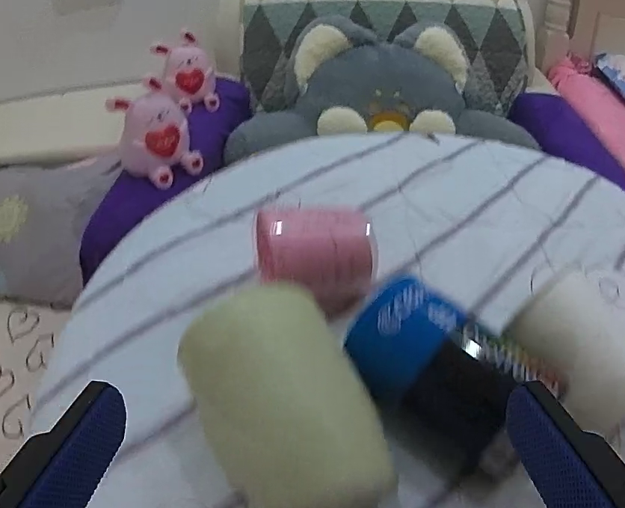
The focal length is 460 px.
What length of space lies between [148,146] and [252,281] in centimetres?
41.4

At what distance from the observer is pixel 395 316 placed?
221 millimetres

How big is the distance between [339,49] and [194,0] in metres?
0.495

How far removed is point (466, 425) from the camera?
19.2 centimetres

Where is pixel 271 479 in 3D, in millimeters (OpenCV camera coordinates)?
(-17, 90, 168)

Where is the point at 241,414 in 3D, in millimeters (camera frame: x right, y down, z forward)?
(-30, 66, 183)

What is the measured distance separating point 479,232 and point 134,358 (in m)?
0.273

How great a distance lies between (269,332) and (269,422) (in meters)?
0.040

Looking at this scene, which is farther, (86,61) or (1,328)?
(86,61)

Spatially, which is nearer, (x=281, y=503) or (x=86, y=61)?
(x=281, y=503)

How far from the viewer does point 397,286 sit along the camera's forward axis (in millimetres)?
234

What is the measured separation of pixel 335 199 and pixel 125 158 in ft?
1.364

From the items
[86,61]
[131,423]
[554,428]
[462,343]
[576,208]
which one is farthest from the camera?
[86,61]

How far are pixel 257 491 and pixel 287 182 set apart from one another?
282 mm

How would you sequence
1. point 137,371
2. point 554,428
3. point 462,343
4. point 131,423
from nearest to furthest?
point 554,428, point 462,343, point 131,423, point 137,371

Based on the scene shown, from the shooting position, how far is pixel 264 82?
3.203 feet

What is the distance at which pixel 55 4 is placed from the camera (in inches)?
41.54

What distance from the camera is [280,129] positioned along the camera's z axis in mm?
858

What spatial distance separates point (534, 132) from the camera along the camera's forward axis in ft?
2.743

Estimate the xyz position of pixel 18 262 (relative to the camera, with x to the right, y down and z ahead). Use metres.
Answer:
(-0.619, 0.018, 0.832)

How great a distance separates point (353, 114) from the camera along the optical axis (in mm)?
861

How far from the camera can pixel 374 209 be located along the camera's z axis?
0.377 m

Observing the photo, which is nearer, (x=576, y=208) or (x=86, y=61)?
(x=576, y=208)
